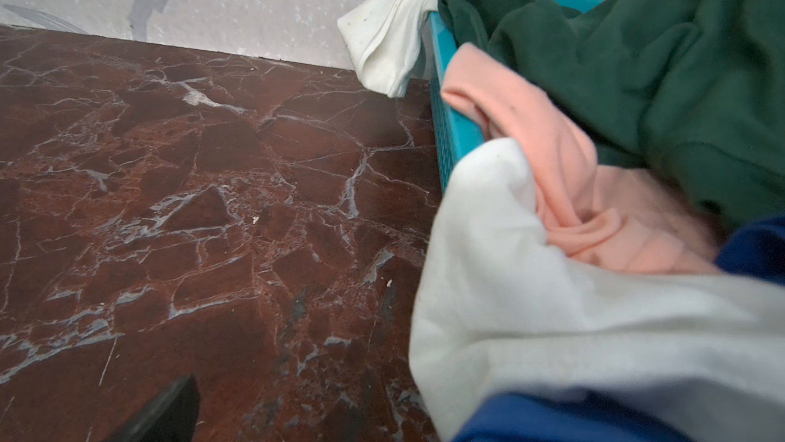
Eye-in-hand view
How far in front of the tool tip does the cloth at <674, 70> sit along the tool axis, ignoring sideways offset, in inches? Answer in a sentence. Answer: Measured along the approach axis, the fingertips are short of the cloth at <674, 70> by 3.6 inches.
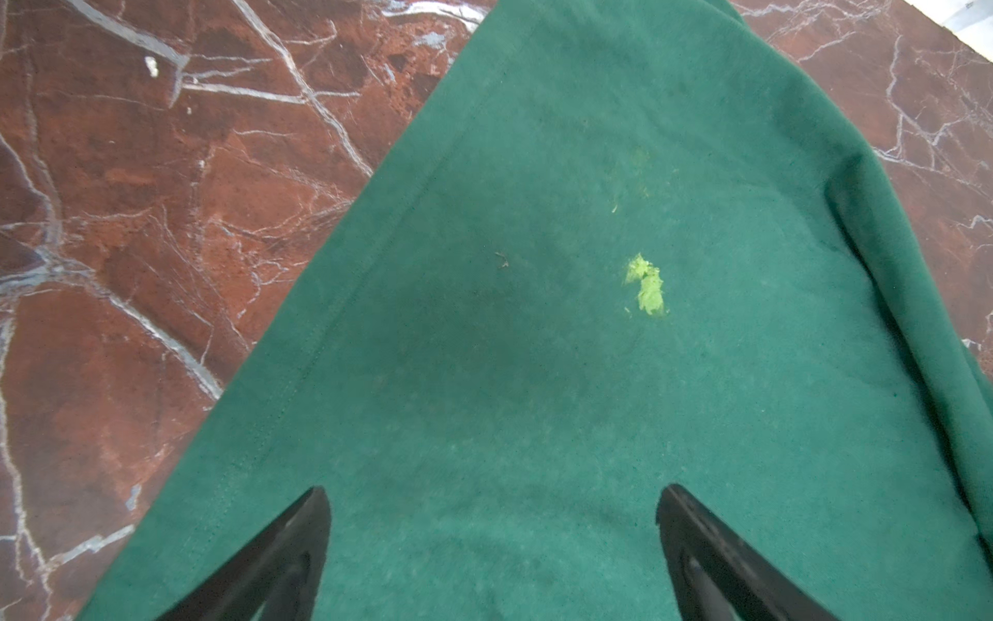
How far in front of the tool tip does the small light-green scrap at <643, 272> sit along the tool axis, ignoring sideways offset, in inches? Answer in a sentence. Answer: Measured along the approach axis, the fingertips are short of the small light-green scrap at <643, 272> by 4.2 inches.
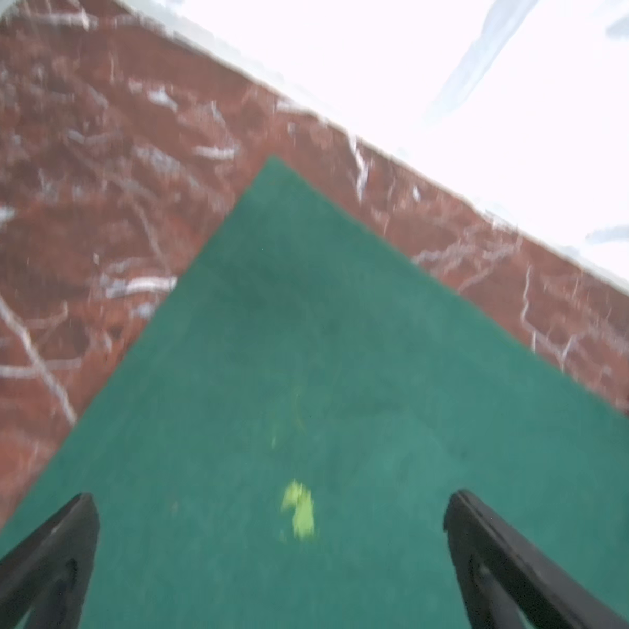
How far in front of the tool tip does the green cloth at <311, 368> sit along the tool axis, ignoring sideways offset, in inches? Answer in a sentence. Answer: Measured along the approach axis, the fingertips are short of the green cloth at <311, 368> by 5.6 inches.
